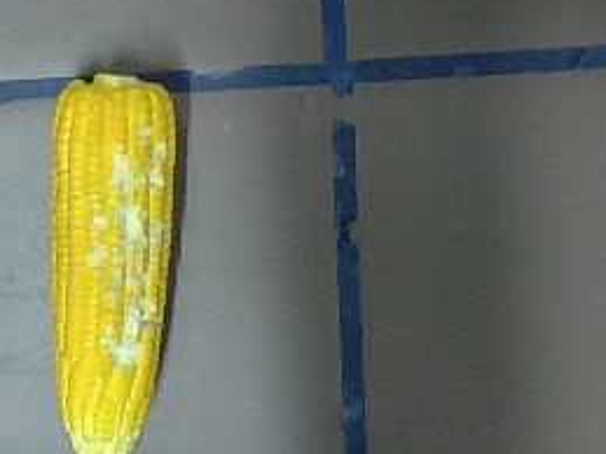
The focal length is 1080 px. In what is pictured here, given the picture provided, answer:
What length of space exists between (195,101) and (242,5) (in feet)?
0.151

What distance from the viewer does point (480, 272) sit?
19.64 inches

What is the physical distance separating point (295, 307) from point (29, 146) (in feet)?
0.456

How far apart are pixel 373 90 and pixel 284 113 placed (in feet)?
0.130

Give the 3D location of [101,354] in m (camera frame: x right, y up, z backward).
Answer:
(-0.082, -0.052, -0.443)

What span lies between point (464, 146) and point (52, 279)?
0.187 m

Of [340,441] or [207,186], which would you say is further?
[340,441]

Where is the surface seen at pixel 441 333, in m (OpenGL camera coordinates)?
(0.061, -0.047, -0.504)

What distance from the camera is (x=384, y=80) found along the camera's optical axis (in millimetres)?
475

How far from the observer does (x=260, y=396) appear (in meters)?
0.502

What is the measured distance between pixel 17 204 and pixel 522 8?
235 millimetres

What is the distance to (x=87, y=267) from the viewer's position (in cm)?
43.2

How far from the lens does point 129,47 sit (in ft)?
1.510

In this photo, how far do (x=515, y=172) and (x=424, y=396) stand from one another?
10.9 centimetres

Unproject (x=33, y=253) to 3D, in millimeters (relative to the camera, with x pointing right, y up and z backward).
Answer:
(-120, -13, -476)

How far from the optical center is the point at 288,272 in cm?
49.0

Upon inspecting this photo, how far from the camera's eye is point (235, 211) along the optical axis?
1.579 feet

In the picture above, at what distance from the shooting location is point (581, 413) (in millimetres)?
519

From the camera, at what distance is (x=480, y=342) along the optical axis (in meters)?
0.506
